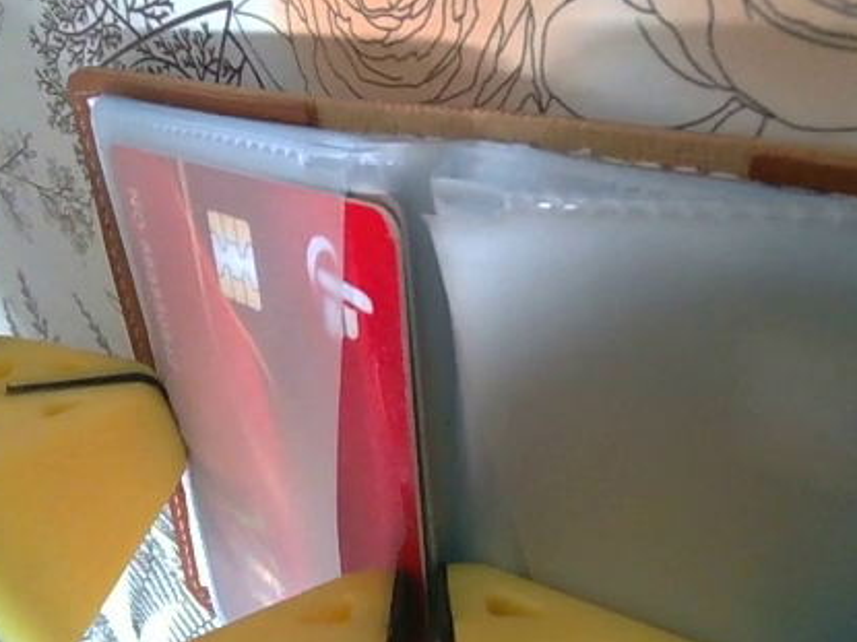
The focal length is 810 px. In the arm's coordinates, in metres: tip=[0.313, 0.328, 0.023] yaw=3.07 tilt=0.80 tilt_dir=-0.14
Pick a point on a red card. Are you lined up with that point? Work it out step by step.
Red card: pixel (275, 380)
Where the gripper would land, going straight down: (474, 561)
Offset right in the image ~ -0.026 m
Offset up in the image ~ 0.018 m
Image right, in the arm's axes = (cos(yaw), sin(yaw)) = (cos(3.07), sin(3.07)) = (-0.997, 0.072)
Image up, in the arm's axes = (-sin(yaw), cos(yaw)) = (-0.072, -0.997)
Move = offset right * image right + offset up * image up = -0.026 * (-0.997, 0.072) + 0.018 * (-0.072, -0.997) = (0.025, -0.020) m
New position = tip + move = (0.313, 0.328) + (0.025, -0.020) = (0.338, 0.308) m
Distance to move = sqrt(0.025**2 + (-0.020)**2) = 0.032 m
Lined up (within 0.02 m)? 0.032 >= 0.02, so no
